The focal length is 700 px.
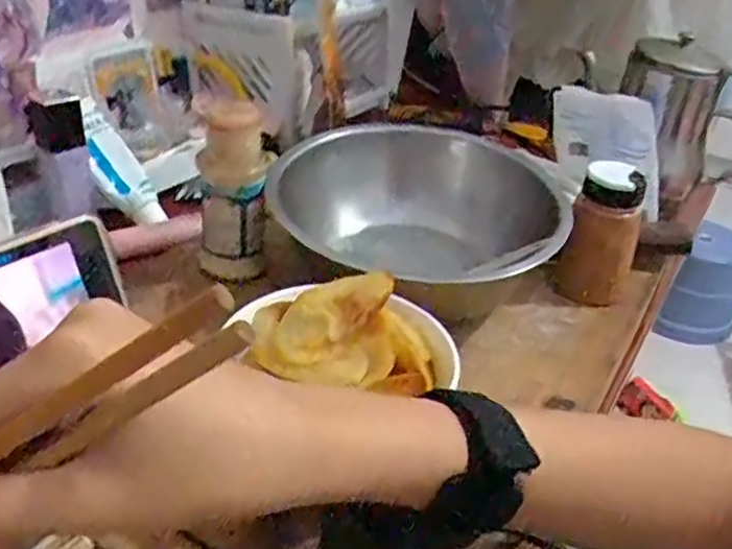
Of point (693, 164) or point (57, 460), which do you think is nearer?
point (57, 460)

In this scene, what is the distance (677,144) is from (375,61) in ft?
1.332

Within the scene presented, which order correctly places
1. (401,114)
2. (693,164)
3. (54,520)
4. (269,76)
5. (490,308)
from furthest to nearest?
(401,114) > (269,76) > (693,164) > (490,308) > (54,520)

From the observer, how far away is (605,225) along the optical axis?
52.5 centimetres

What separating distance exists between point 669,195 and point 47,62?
63.6cm

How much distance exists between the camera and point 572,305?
0.545 m

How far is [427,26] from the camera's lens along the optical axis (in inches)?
37.58

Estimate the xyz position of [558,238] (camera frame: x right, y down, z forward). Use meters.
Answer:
(0.128, -0.024, 0.462)

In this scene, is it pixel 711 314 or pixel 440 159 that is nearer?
pixel 440 159

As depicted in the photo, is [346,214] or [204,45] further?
[204,45]

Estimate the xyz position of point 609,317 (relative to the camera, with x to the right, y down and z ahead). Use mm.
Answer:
(190, 34, 540)

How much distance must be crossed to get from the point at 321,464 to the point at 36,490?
3.37 inches

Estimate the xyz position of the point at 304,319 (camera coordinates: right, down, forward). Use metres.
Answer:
(-0.031, 0.023, 0.357)

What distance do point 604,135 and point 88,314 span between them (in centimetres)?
55.4

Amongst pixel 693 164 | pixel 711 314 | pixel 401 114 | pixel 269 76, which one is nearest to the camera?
pixel 693 164

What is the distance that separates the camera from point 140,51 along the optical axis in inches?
28.63

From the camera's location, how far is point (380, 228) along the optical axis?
58.7 centimetres

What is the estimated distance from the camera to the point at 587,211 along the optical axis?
518 mm

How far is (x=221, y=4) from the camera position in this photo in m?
0.784

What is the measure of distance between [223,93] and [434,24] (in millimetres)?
311

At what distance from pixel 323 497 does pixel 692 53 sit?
572 millimetres

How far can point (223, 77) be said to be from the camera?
0.797 metres

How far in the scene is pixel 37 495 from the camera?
201 millimetres
